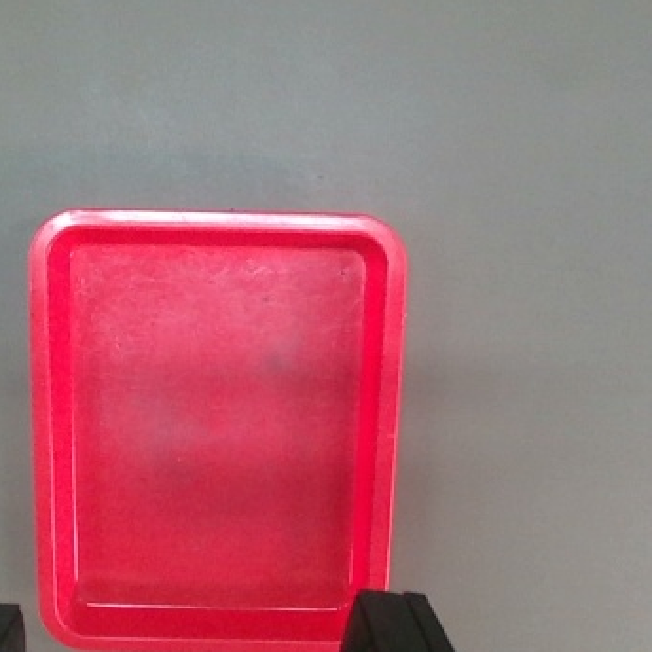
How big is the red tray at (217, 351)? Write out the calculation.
Real span ≈ 32.9 cm
Opposite edges: (210, 650), (217, 213)
Span in pixels = sqrt((217 - 210)^2 + (650 - 213)^2) = 437 px
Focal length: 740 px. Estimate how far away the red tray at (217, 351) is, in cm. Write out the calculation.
Distance = focal length * real span / span in pixels = 740 * 32.9 / 437 = 55.7 cm
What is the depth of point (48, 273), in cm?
51.8
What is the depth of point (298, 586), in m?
0.583
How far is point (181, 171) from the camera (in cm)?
53.1
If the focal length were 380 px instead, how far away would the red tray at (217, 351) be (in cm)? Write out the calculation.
Distance = focal length * real span / span in pixels = 380 * 32.9 / 437 = 28.6 cm
